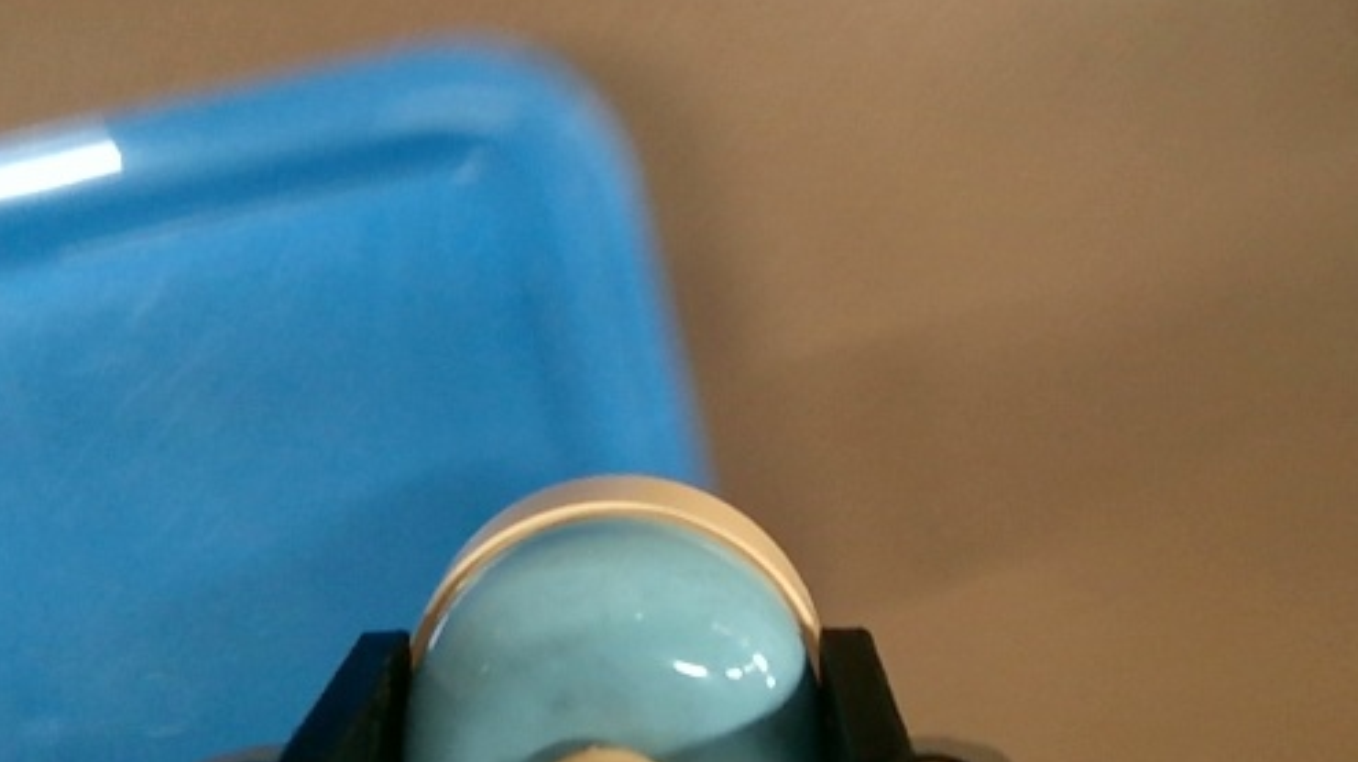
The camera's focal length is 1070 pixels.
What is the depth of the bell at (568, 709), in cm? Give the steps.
True size: about 5.3 cm
Opposite edges: (408, 709), (820, 709)
Size in the image = 820 - 408 = 412 px
Distance = focal length * true size / size in the image = 1070 * 5.3 / 412 = 13.8 cm
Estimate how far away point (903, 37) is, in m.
0.246
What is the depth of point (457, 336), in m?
0.249
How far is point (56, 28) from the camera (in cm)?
23.6
